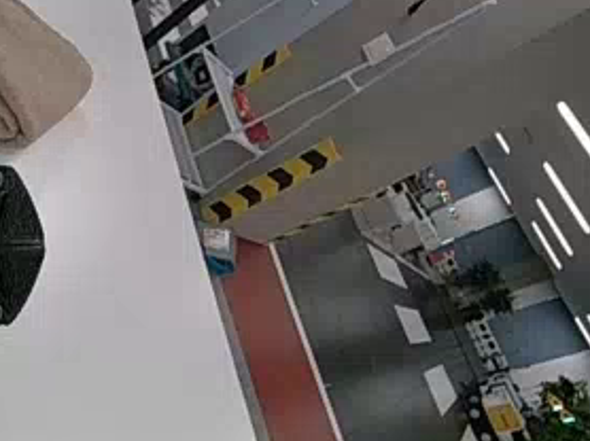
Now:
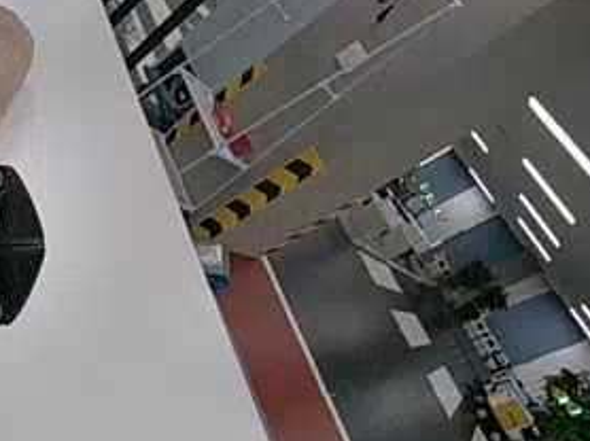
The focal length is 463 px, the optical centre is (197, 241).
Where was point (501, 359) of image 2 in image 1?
[500, 362]
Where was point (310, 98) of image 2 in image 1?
[332, 89]
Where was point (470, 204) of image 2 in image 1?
[485, 204]
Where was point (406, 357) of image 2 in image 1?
[405, 353]
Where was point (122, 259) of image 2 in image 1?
[127, 255]
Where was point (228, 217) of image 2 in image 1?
[238, 202]
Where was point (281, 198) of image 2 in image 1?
[293, 187]
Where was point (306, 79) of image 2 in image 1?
[330, 69]
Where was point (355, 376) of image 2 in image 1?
[352, 369]
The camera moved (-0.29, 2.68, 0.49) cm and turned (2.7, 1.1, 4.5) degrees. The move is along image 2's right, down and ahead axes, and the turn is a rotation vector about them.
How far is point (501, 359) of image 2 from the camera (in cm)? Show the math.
In image 1: (500, 362)
Lens distortion: small
Without the rotation = (500, 362) rotated by (-2.7, -1.1, -4.5) degrees = (500, 360)
Shift in x = 500 − 501 = -1 px, too small to triangulate
Depth ≈ 1183.7 cm
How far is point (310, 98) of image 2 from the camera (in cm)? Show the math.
In image 1: (332, 89)
Lens distortion: small
Without the rotation = (332, 89) rotated by (-2.7, -1.1, -4.5) degrees = (309, 104)
Shift in y = 104 − 98 = 6 px, too small to triangulate
Depth ≈ 227.4 cm
